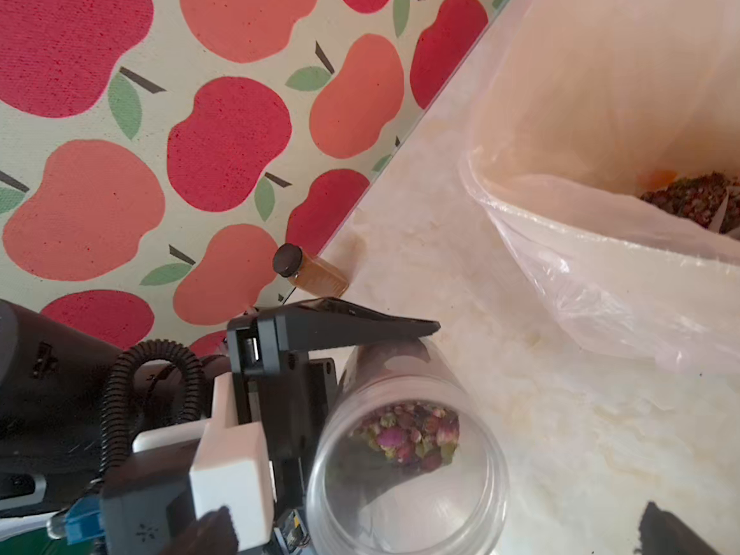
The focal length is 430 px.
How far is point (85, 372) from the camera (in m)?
0.184
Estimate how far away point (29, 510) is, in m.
0.200
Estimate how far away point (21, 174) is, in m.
0.479
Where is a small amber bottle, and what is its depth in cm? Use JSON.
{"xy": [300, 266], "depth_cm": 58.2}
